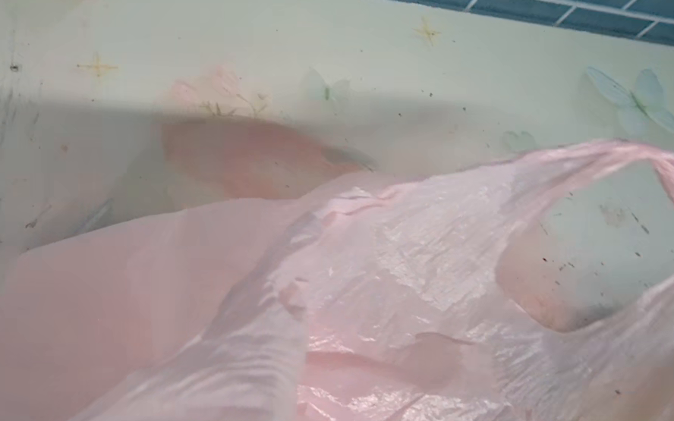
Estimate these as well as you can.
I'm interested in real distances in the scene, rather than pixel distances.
The distance from the point at (x=530, y=36) to the point at (x=61, y=75) is 19.8 in.
The scene depth at the point at (x=554, y=129) is 23.2 in.
The point at (x=172, y=3) and the point at (x=554, y=129) sit about 15.5 in from each other.
The z-distance from the camera to the point at (x=250, y=118) is 16.5 in.
